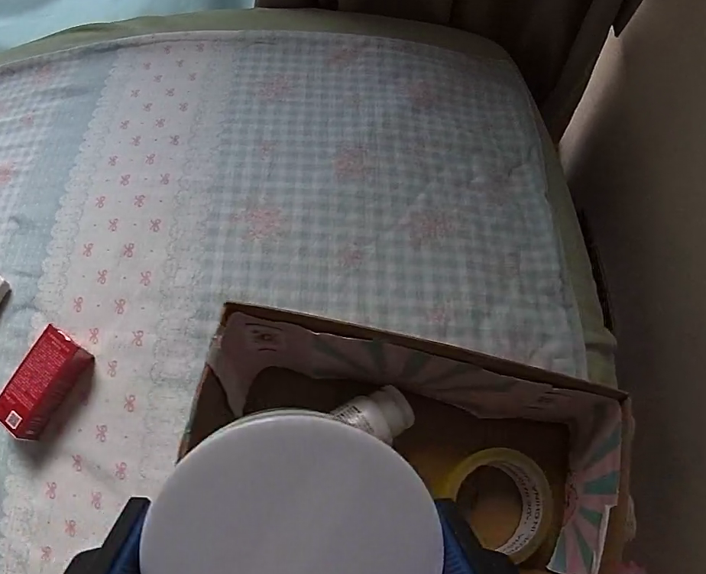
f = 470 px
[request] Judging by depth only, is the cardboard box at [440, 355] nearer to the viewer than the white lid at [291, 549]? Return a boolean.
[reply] False
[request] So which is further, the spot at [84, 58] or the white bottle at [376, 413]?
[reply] The spot at [84, 58]
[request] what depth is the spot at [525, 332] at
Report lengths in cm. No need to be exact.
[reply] About 43 cm
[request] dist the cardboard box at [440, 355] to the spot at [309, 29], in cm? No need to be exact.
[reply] About 53 cm
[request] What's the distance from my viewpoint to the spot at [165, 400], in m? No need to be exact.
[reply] About 0.38 m
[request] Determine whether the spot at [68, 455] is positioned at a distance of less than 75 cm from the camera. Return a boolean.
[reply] True
